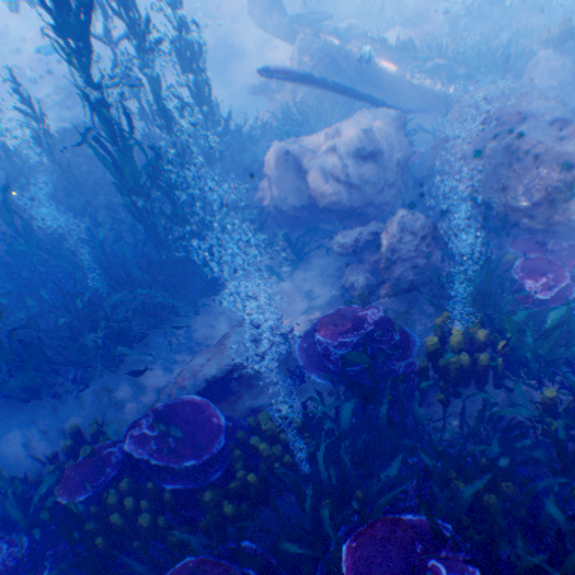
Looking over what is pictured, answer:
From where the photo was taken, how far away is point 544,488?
14.6ft

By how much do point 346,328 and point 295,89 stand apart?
1123cm

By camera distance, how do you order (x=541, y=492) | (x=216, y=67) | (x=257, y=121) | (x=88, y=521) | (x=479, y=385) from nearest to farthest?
(x=541, y=492), (x=88, y=521), (x=479, y=385), (x=257, y=121), (x=216, y=67)

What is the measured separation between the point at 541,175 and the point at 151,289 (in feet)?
23.6

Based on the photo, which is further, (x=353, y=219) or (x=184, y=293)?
(x=353, y=219)

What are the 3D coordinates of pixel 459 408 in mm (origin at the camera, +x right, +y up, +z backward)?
(2222, -1561, -5860)

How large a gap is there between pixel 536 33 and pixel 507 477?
20.1 m

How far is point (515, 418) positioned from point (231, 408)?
13.5 feet

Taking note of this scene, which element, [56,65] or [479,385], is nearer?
[479,385]

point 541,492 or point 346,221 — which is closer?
point 541,492

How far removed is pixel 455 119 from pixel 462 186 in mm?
1916

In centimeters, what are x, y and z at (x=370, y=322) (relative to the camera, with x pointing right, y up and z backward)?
(129, -55, -719)

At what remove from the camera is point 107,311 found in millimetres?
8689

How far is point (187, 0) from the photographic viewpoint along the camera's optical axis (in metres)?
26.7

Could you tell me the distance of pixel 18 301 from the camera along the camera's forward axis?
9458 mm

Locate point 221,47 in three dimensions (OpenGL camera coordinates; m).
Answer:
(-3.04, 11.70, -25.53)

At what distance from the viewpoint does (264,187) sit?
11741 millimetres

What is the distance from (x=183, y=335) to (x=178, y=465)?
324cm

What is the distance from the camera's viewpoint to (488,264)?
7.96m

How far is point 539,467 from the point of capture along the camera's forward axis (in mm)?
5077

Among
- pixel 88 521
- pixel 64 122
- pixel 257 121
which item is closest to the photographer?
pixel 88 521

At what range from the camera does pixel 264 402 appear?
23.8ft

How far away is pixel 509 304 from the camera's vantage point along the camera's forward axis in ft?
23.1
